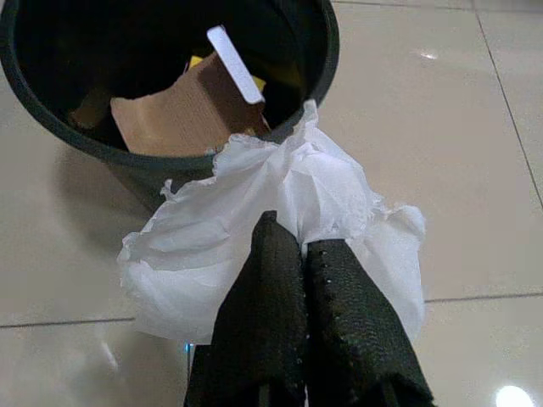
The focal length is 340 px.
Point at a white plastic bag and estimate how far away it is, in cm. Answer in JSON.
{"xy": [181, 264], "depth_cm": 11.9}
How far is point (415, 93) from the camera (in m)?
0.581
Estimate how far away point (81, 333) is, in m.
0.407
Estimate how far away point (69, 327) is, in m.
0.409
